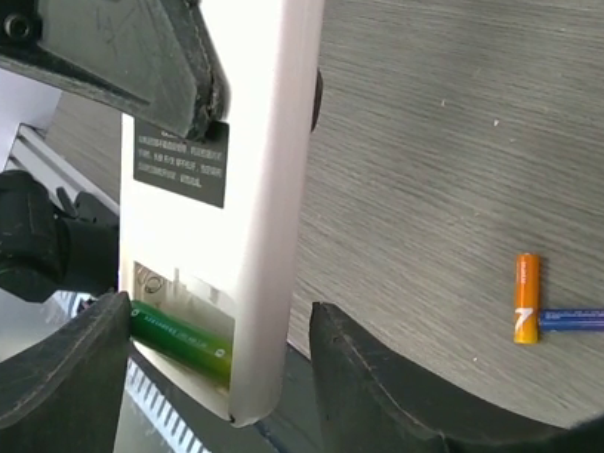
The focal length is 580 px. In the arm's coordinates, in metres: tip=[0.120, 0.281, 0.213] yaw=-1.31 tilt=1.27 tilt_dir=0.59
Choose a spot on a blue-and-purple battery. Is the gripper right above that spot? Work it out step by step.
Blue-and-purple battery: at (554, 320)
Where the gripper would land: (218, 312)
Gap right in the picture ≈ 0.020 m
Gap up in the picture ≈ 0.012 m
Picture right, in the arm's axes = (cos(yaw), sin(yaw)) = (cos(-1.31), sin(-1.31)) = (0.258, -0.966)
Picture up, in the arm's axes = (-sin(yaw), cos(yaw)) = (0.966, 0.258)
Move = gap right · picture right + gap up · picture up = 0.020 · (0.258, -0.966) + 0.012 · (0.966, 0.258) = (0.017, -0.016) m
New position = tip + move = (0.120, 0.281) + (0.017, -0.016) = (0.137, 0.265) m
Distance to move = √(0.017² + (-0.016)²) = 0.023 m
Lined up (within 0.02 m)? 0.023 ≥ 0.02, so no
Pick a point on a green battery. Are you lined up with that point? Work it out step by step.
Green battery: at (172, 338)
Where the gripper would land: (218, 312)
Gap right in the picture ≈ -0.002 m
Gap up in the picture ≈ -0.008 m
Picture right, in the arm's axes = (cos(yaw), sin(yaw)) = (cos(-1.31), sin(-1.31)) = (0.258, -0.966)
Picture up, in the arm's axes = (-sin(yaw), cos(yaw)) = (0.966, 0.258)
Move = gap right · picture right + gap up · picture up = -0.002 · (0.258, -0.966) + (-0.008) · (0.966, 0.258) = (-0.008, 0.000) m
New position = tip + move = (0.120, 0.281) + (-0.008, 0.000) = (0.112, 0.281) m
Distance to move = √((-0.008)² + 0.000²) = 0.008 m
Lined up (within 0.02 m)? 0.008 < 0.02, so yes
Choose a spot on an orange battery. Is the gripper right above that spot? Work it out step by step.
Orange battery: at (527, 264)
Where the gripper would land: (218, 312)
Gap right in the picture ≈ 0.012 m
Gap up in the picture ≈ 0.039 m
Picture right, in the arm's axes = (cos(yaw), sin(yaw)) = (cos(-1.31), sin(-1.31)) = (0.258, -0.966)
Picture up, in the arm's axes = (-sin(yaw), cos(yaw)) = (0.966, 0.258)
Move = gap right · picture right + gap up · picture up = 0.012 · (0.258, -0.966) + 0.039 · (0.966, 0.258) = (0.041, -0.002) m
New position = tip + move = (0.120, 0.281) + (0.041, -0.002) = (0.161, 0.279) m
Distance to move = √(0.041² + (-0.002)²) = 0.041 m
Lined up (within 0.02 m)? 0.041 ≥ 0.02, so no
